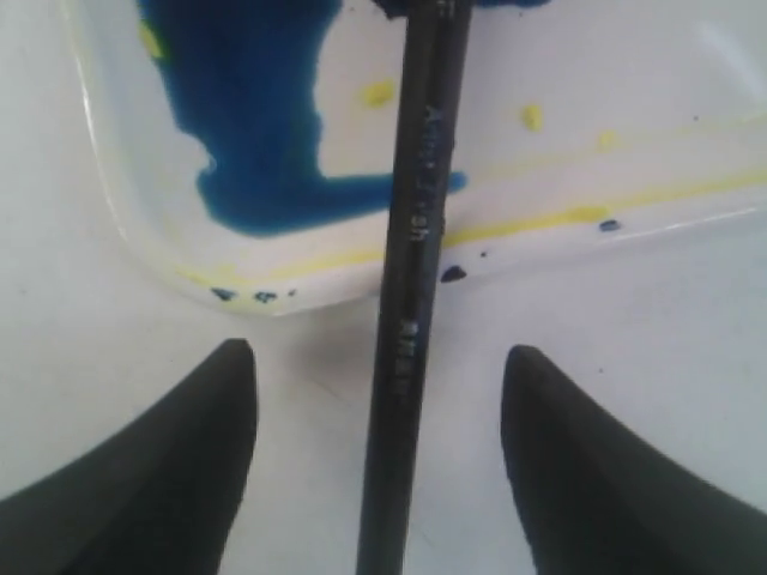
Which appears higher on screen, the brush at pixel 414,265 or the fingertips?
the brush at pixel 414,265

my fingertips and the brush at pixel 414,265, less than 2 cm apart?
no

